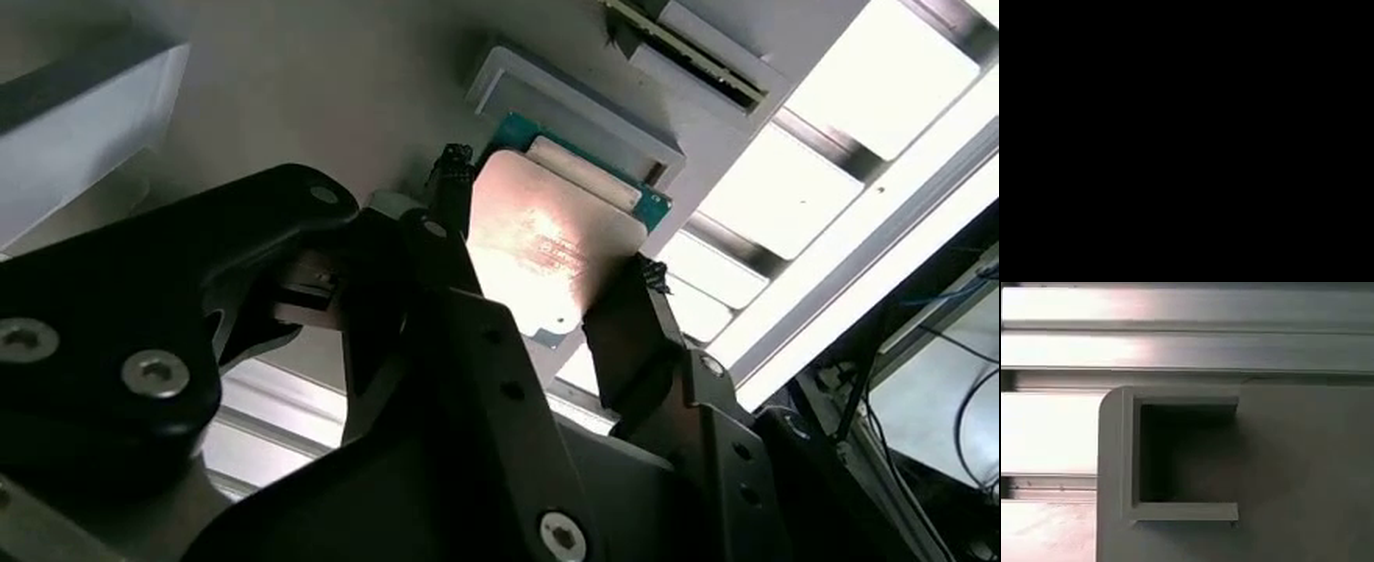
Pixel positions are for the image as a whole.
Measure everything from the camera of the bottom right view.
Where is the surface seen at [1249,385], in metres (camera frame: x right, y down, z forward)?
(0.023, -0.013, 0.202)

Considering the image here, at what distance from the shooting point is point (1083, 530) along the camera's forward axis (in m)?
0.19

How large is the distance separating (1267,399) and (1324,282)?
52 millimetres

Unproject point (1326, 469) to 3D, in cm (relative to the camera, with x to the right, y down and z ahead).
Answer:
(4.9, 1.7, 18.8)

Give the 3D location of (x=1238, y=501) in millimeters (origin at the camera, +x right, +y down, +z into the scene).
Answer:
(18, 28, 187)

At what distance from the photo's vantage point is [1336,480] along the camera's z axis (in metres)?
0.19

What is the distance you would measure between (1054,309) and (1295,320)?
9.1 cm

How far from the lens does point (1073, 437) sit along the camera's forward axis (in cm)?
19.9

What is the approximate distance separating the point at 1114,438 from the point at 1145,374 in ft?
0.09

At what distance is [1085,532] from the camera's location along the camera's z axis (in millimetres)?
194

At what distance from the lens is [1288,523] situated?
185mm

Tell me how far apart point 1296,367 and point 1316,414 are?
0.068 ft

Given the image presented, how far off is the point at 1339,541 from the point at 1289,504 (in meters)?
0.02

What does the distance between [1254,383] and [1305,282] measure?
43 millimetres

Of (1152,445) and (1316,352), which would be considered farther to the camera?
(1316,352)

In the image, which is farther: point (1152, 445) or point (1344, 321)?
point (1344, 321)

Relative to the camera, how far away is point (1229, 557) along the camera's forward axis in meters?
0.18

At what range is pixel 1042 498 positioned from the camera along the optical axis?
0.654 ft

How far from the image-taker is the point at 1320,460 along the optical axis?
18.9 cm

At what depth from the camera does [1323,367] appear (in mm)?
201
